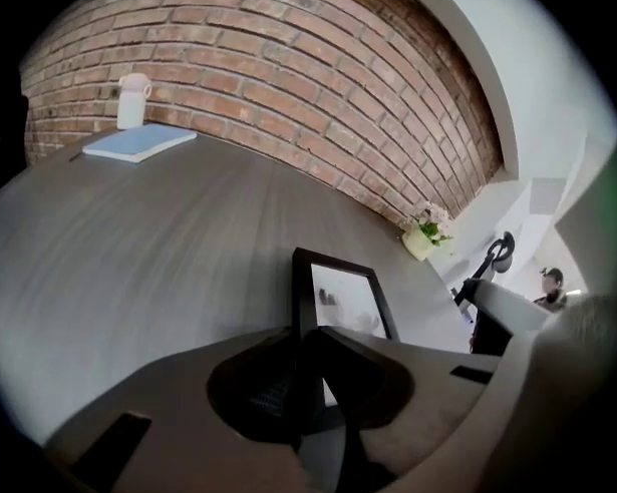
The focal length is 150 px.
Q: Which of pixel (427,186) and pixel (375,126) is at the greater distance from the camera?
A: Pixel (427,186).
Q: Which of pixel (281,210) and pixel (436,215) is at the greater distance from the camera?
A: Pixel (436,215).
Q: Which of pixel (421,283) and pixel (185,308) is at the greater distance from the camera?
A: Pixel (421,283).
